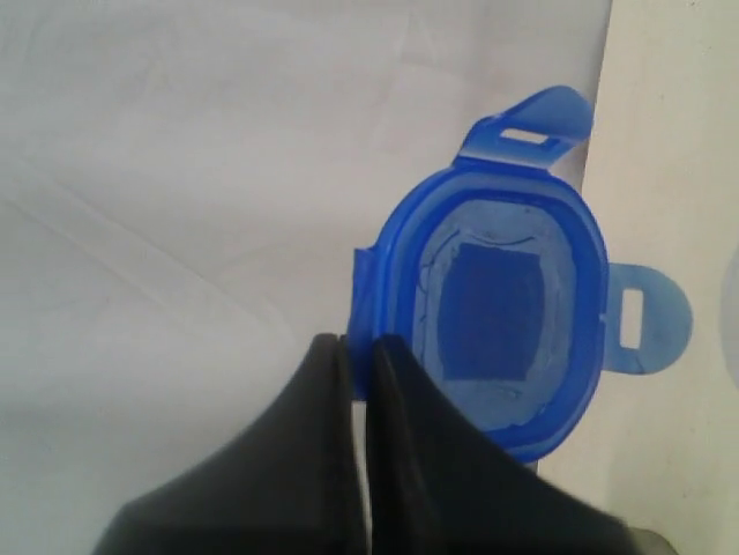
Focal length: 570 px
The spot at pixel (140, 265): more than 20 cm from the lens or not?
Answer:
yes
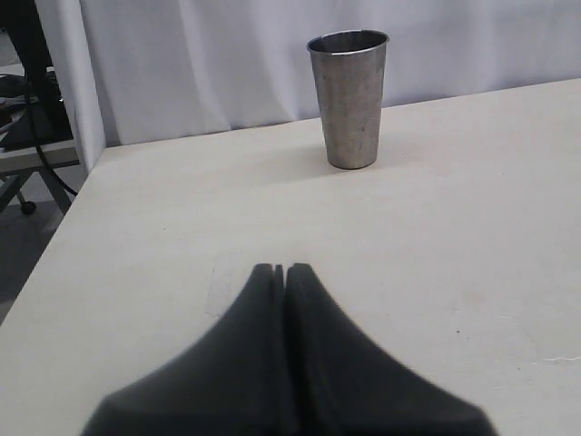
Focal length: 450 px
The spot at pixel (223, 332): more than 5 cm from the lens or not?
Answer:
yes
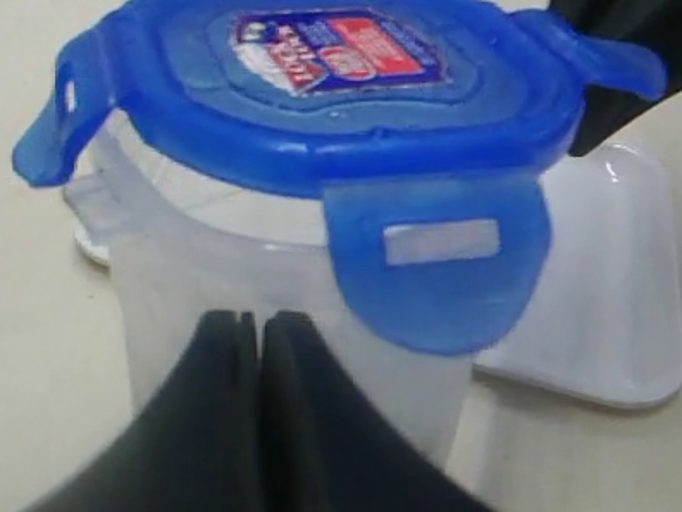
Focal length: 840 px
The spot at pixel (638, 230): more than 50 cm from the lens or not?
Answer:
no
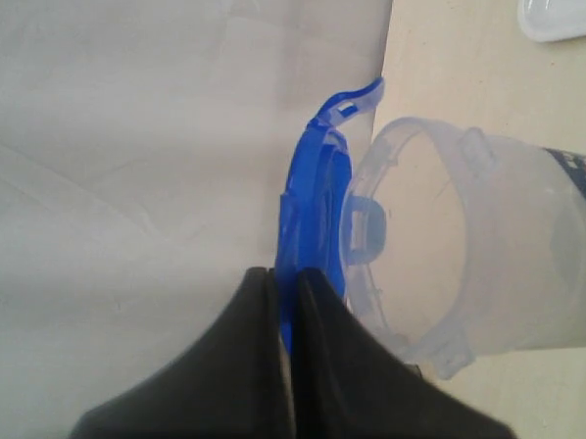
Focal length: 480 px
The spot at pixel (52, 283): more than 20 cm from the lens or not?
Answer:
yes
